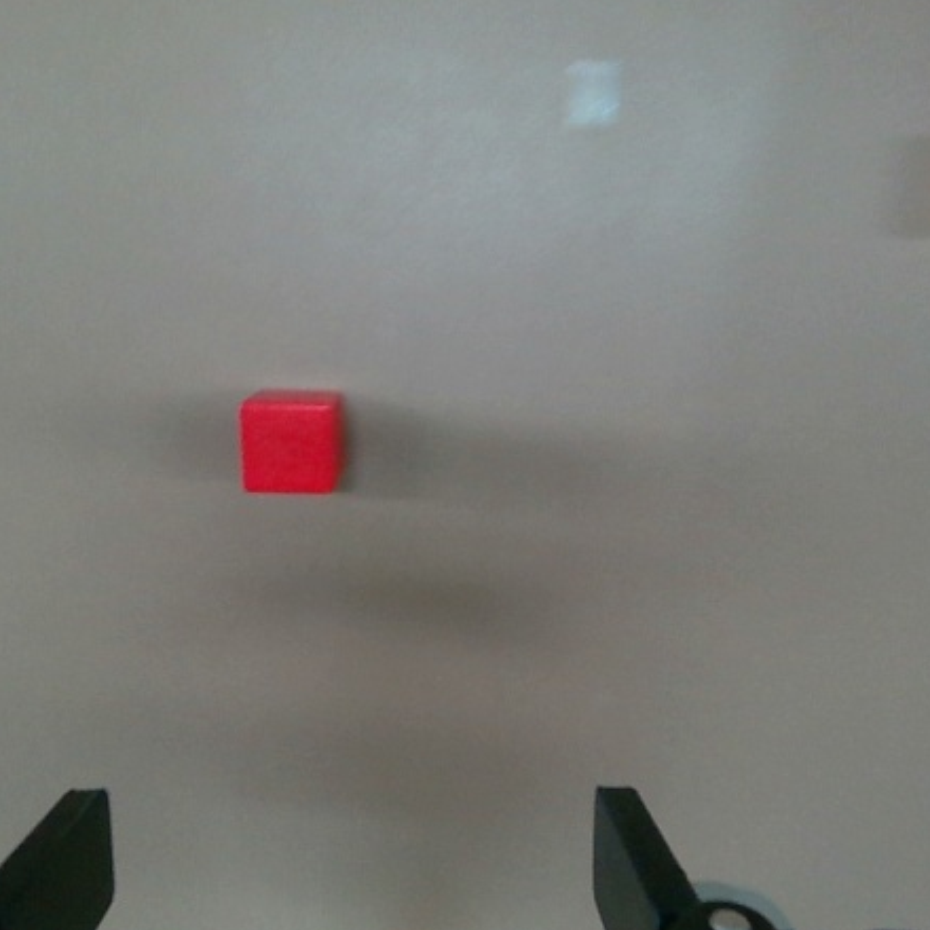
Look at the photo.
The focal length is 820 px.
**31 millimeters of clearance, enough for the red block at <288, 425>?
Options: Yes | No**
No

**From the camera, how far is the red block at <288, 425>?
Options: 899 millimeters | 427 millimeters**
427 millimeters

